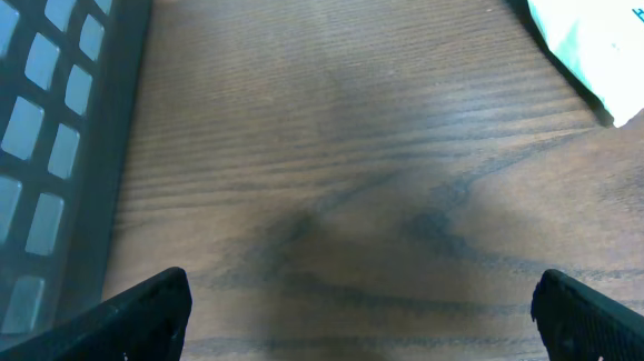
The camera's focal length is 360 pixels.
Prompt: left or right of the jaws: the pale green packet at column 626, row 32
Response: Right.

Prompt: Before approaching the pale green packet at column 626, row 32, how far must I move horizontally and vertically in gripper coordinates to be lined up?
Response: 137 mm to the right; 51 mm up.

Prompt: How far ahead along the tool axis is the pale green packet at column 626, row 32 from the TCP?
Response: 122 mm.

